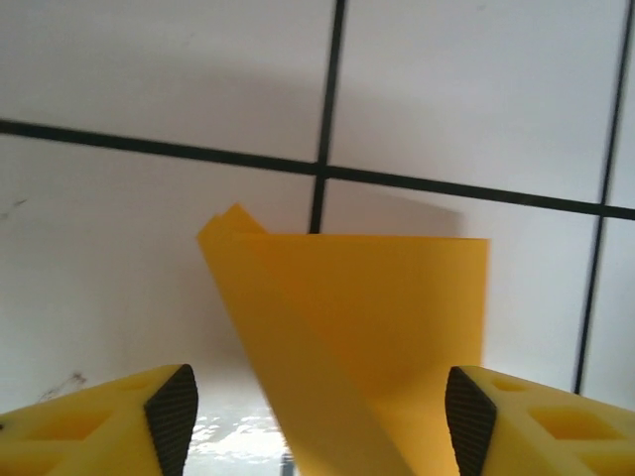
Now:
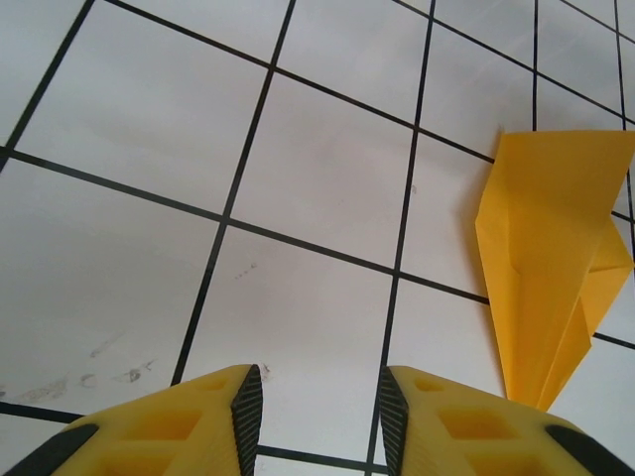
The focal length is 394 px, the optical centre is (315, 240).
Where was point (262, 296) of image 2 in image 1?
[48, 254]
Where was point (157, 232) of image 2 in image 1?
out of view
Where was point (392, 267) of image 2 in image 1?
[312, 159]
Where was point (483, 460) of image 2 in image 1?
on the gripper
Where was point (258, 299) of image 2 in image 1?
[42, 263]
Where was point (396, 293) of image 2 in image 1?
[323, 208]
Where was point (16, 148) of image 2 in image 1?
out of view
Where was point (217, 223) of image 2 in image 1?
out of view
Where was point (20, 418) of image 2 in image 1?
out of view
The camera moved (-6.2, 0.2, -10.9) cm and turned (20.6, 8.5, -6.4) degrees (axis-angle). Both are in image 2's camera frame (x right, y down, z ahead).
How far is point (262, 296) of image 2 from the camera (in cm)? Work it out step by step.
Match in image 1: (48, 254)
Lens distortion: small
Corrected for the turn = (48, 254) rotated by (-20.6, -8.5, 6.4) degrees = (-81, 375)
Parallax in x = -81 - 262 = -343 px
Pixels from centre = -81 - 315 = -396 px
Depth = (focal length × move right - pixels from centre × move ahead) / parallax = (394 × (-6.2) - (-396) × (-10.9)) / (-343) = (-2442.8 - 4316.4) / (-343) = -6759.2 / (-343) = 19.7 cm
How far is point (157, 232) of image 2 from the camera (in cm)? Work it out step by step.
Match in image 1: out of view, so can't triangulate
Estimated depth ≈ 18.6 cm
